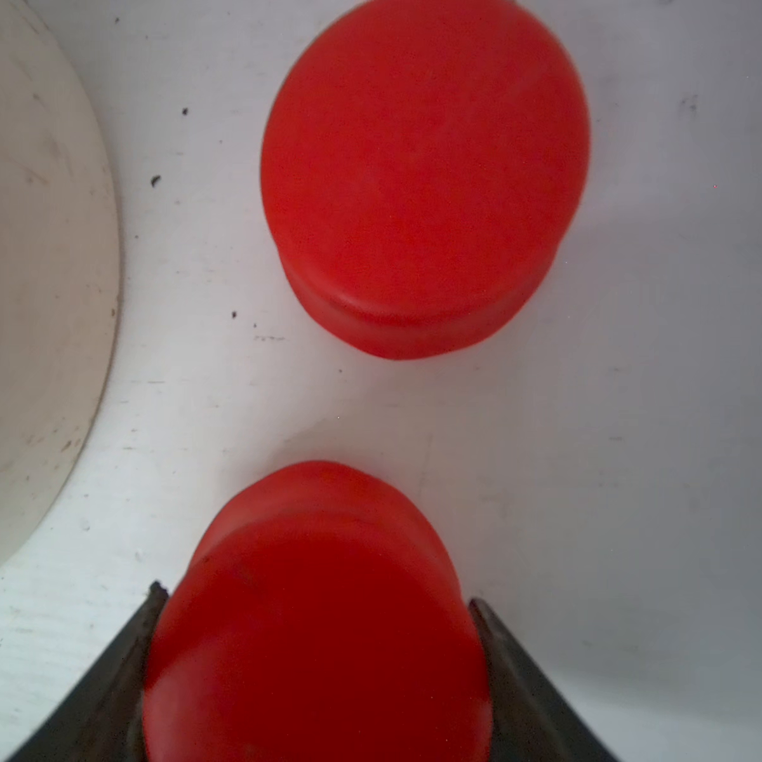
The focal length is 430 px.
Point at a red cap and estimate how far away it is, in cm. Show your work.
Location: (425, 138)
Opposite edges: (261, 179), (584, 179)
Size in the image = 584 - 261 = 323 px
Actual size ≈ 6.2 cm
Depth = focal length × actual size / size in the image = 430 × 6.2 / 323 = 8.3 cm
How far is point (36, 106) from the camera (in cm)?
10.2
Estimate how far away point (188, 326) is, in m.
0.124
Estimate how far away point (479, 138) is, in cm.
8.1
